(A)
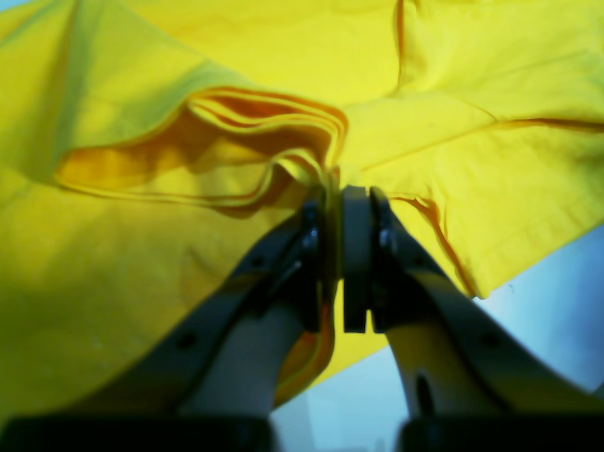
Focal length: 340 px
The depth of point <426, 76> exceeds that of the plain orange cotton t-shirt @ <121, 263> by 5.0 cm.
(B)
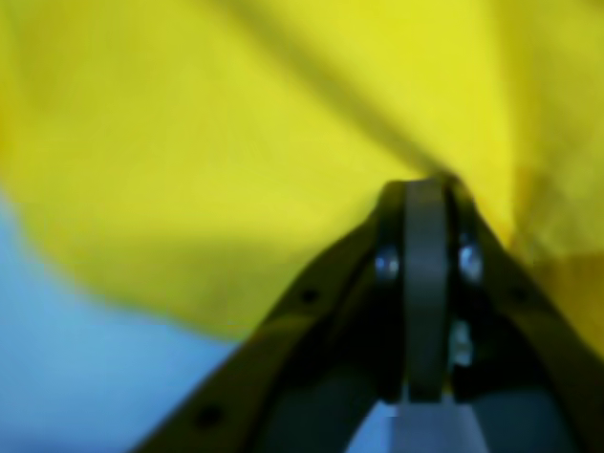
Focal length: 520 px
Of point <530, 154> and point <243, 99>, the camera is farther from point <243, 99>.
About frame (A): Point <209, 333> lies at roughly 6.7 cm from the camera.
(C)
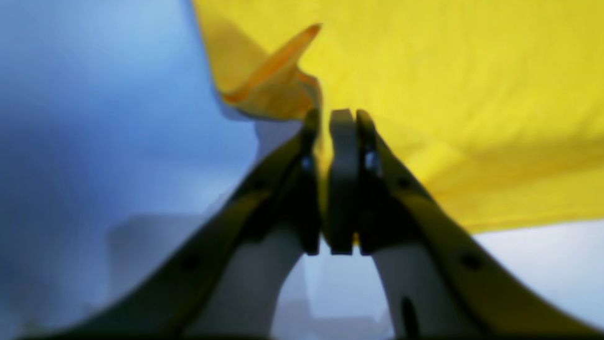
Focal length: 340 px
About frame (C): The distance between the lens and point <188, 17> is 15.6 cm.
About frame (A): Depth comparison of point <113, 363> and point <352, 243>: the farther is point <113, 363>.
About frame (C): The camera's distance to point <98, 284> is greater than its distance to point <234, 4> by 2.4 cm.
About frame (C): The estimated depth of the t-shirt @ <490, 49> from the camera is 15.5 cm.
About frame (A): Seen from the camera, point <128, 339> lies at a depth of 15.6 cm.
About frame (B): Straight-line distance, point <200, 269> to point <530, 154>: 9.8 cm.
